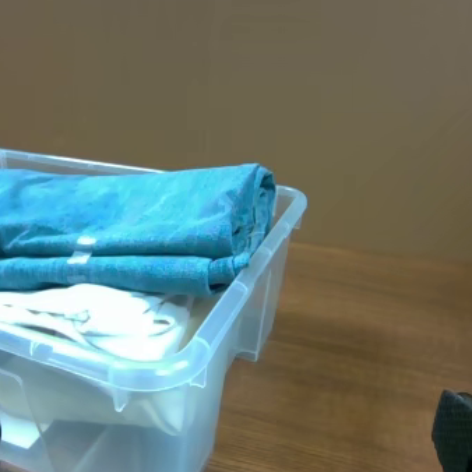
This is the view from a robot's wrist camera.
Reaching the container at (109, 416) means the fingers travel 60 millimeters to the left, 101 millimeters down and 98 millimeters forward.
